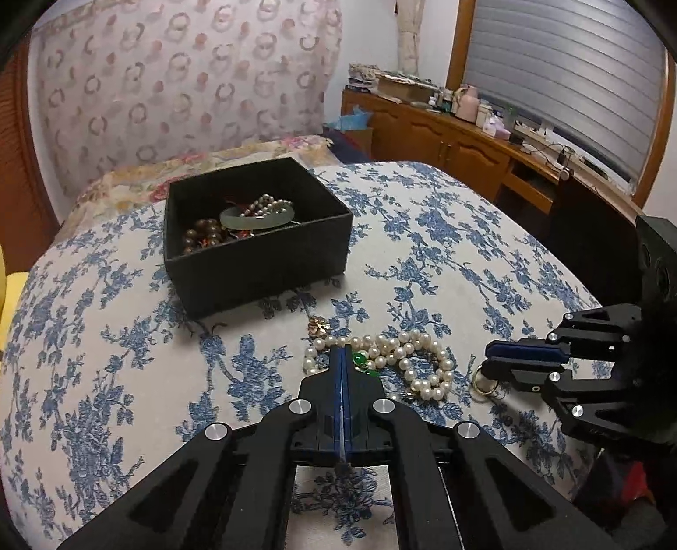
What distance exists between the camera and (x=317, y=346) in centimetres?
16.7

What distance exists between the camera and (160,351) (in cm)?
15.1

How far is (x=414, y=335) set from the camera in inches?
6.78

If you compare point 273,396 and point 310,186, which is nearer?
point 273,396

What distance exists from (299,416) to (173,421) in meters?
0.10

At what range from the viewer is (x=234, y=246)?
0.15 metres

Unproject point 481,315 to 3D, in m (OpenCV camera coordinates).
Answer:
(0.120, 0.033, 0.203)

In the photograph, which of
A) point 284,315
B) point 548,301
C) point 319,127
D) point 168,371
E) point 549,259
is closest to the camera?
point 168,371

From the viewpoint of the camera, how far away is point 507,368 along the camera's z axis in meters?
0.14

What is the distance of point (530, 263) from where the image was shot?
0.885 ft

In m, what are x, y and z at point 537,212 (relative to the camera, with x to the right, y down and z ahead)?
(0.970, -0.317, 1.030)

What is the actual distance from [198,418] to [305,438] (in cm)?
9.7

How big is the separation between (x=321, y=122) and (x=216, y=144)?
2.830 feet

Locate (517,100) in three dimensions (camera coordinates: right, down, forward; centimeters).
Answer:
(112.5, -112.3, 115.1)

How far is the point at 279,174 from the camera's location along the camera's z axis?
0.863 ft

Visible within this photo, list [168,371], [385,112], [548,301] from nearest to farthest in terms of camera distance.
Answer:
1. [168,371]
2. [548,301]
3. [385,112]

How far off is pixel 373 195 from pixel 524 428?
301 mm

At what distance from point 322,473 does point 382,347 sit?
0.282 feet

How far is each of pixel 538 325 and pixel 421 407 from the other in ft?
0.50

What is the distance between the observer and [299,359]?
0.16 m

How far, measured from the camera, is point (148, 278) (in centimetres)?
19.8

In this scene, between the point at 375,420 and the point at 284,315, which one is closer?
the point at 375,420

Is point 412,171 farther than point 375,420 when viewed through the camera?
Yes
